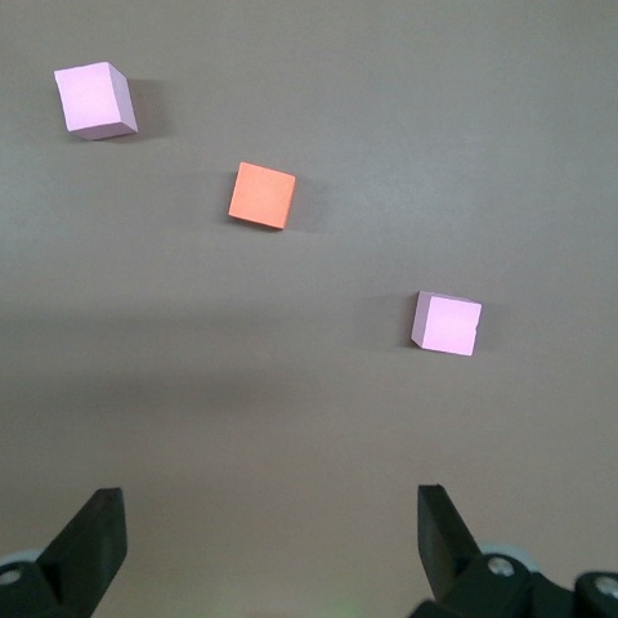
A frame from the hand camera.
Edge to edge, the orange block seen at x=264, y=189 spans 6.2 centimeters.
